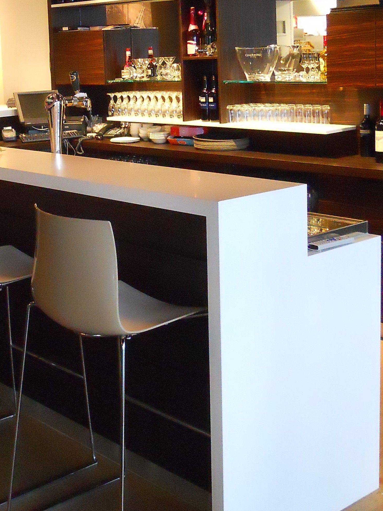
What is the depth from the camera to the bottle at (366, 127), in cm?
496.9
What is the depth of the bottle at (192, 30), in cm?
558.7
